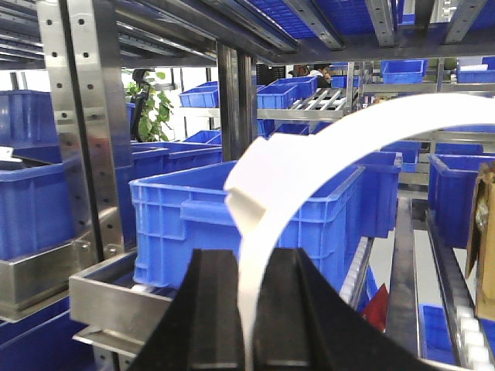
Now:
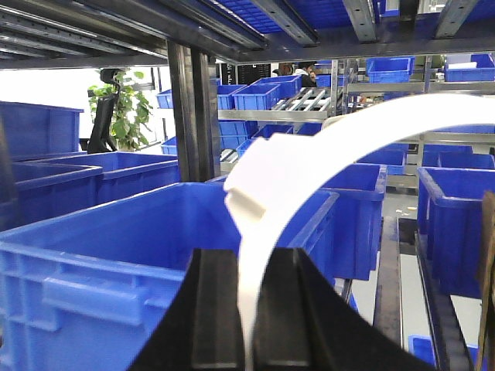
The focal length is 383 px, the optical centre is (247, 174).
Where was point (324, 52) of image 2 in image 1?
[349, 55]
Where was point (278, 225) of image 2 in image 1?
on the gripper
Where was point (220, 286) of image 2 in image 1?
on the gripper
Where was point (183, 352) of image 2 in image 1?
on the gripper
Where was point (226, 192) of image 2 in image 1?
hidden
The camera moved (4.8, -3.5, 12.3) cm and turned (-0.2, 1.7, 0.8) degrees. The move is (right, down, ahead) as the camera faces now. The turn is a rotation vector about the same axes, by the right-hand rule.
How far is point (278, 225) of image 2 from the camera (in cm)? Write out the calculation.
Same point in image 1: it moves with the camera, so can't triangulate
Depth ≈ 9.6 cm
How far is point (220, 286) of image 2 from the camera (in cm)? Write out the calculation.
Same point in image 1: it moves with the camera, so can't triangulate
Depth ≈ 9.6 cm
